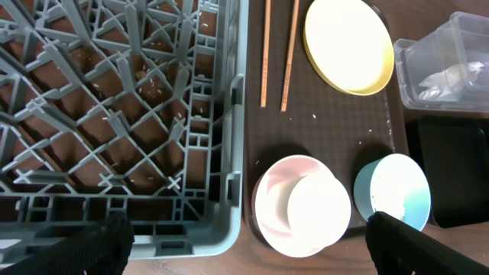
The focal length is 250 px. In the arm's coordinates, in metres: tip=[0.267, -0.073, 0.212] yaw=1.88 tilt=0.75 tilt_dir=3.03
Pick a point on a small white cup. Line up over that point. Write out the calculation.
Small white cup: at (316, 206)
Where the gripper would land: (180, 202)
Gap right in the picture ≈ 0.128 m
Gap up in the picture ≈ -0.002 m
Picture right, in the arm's axes = (cos(yaw), sin(yaw)) = (cos(1.88), sin(1.88)) = (-0.304, 0.953)
Picture up, in the arm's axes = (-sin(yaw), cos(yaw)) = (-0.953, -0.304)
Move = gap right × picture right + gap up × picture up = 0.128 × (-0.304, 0.953) + (-0.002) × (-0.953, -0.304) = (-0.037, 0.123) m
Goal = tip + move = (0.267, -0.073) + (-0.037, 0.123) = (0.230, 0.050) m
Length of the move = √((-0.037)² + 0.123²) = 0.128 m
Lined up before moving (within 0.02 m)? 0.128 ≥ 0.02, so no
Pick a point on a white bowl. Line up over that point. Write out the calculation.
White bowl: at (267, 202)
Where the gripper would land: (180, 202)
Gap right in the picture ≈ 0.090 m
Gap up in the picture ≈ 0.001 m
Picture right, in the arm's axes = (cos(yaw), sin(yaw)) = (cos(1.88), sin(1.88)) = (-0.304, 0.953)
Picture up, in the arm's axes = (-sin(yaw), cos(yaw)) = (-0.953, -0.304)
Move = gap right × picture right + gap up × picture up = 0.090 × (-0.304, 0.953) + 0.001 × (-0.953, -0.304) = (-0.028, 0.085) m
Goal = tip + move = (0.267, -0.073) + (-0.028, 0.085) = (0.239, 0.012) m
Length of the move = √((-0.028)² + 0.085²) = 0.089 m
Lined up before moving (within 0.02 m)? 0.089 ≥ 0.02, so no
